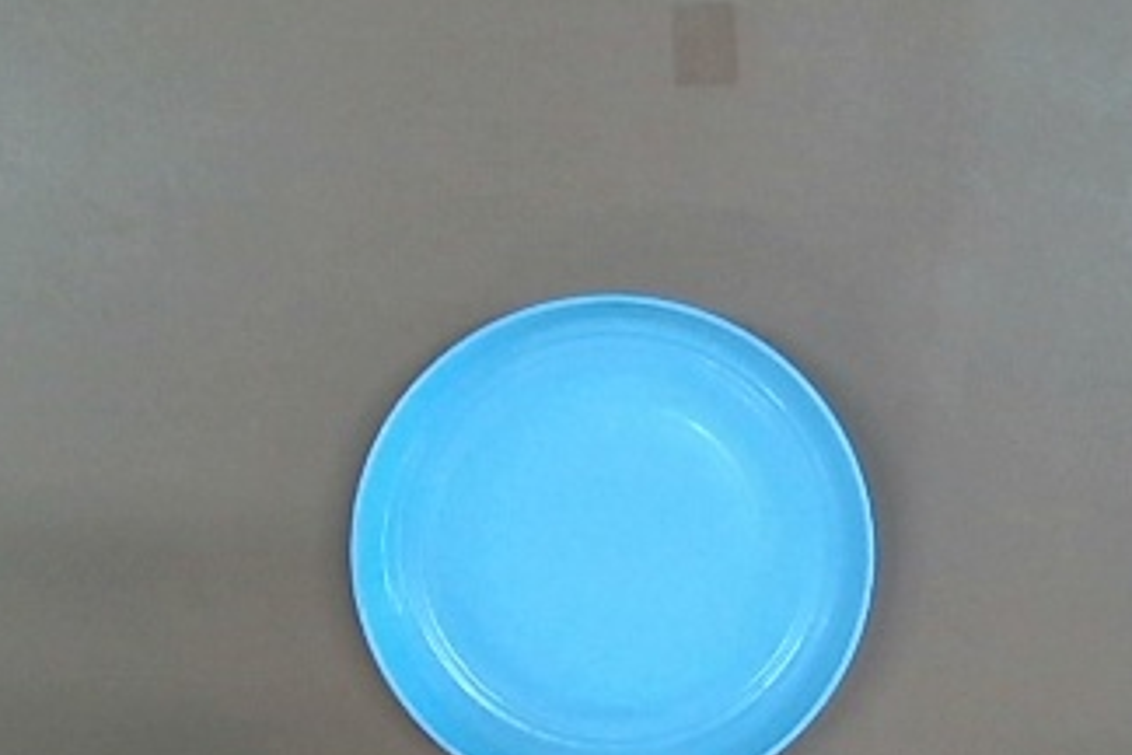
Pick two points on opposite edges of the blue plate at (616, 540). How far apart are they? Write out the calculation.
True size ≈ 19.7 cm
Opposite edges: (354, 552), (871, 552)
Apparent size = 871 - 354 = 517 px
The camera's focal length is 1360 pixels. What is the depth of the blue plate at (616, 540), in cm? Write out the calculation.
Distance from the camera = focal length · true size / apparent size = 1360 · 19.7 / 517 = 51.8 cm
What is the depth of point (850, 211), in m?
0.516
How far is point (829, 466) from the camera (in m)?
0.519
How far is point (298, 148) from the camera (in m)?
0.517
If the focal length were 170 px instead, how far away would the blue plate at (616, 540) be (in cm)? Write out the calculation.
Distance from the camera = focal length · true size / apparent size = 170 · 19.7 / 517 = 6.5 cm
